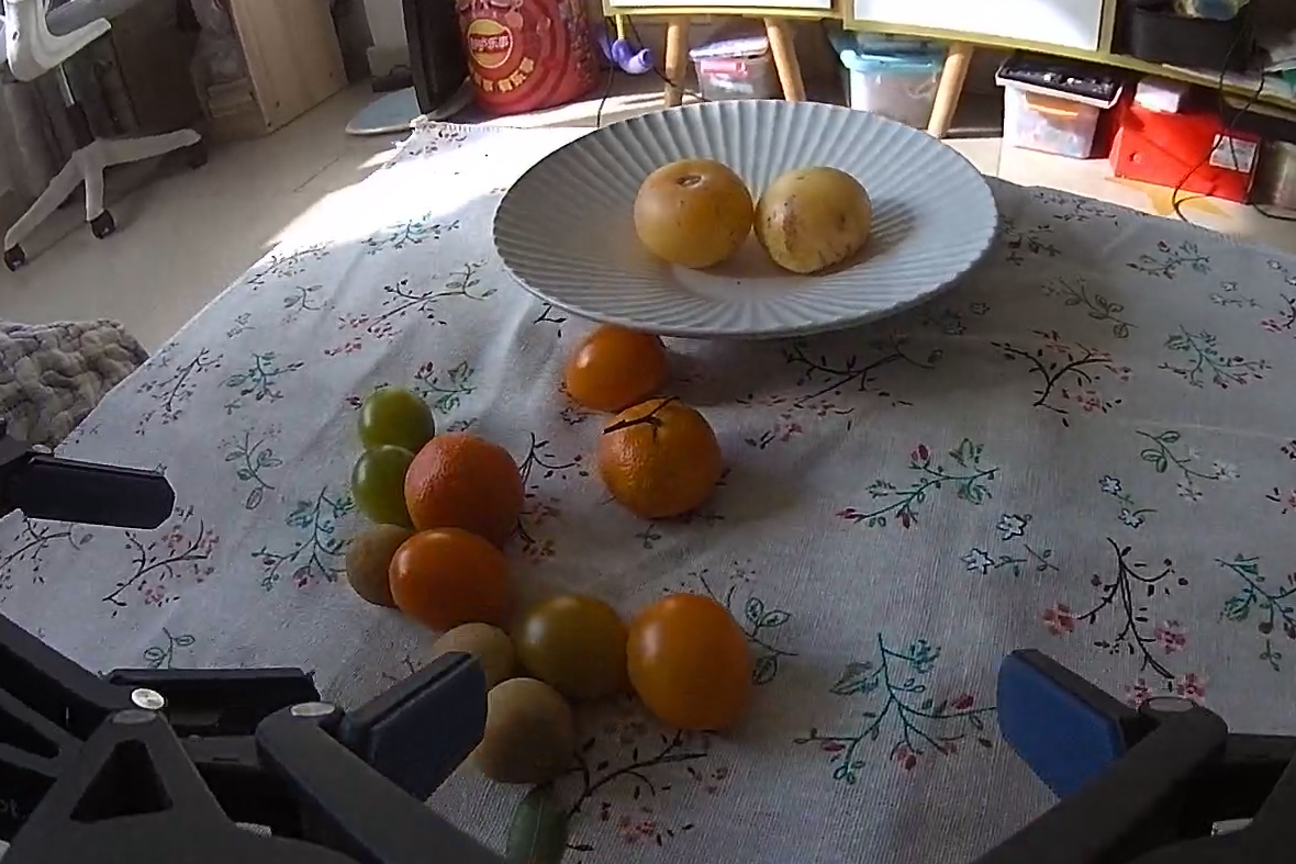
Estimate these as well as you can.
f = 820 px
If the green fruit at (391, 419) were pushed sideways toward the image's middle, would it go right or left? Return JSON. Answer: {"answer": "right"}
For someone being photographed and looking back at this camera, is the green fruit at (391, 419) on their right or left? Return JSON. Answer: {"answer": "right"}
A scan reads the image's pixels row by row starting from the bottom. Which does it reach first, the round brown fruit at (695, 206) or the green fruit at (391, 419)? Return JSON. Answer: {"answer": "the green fruit"}
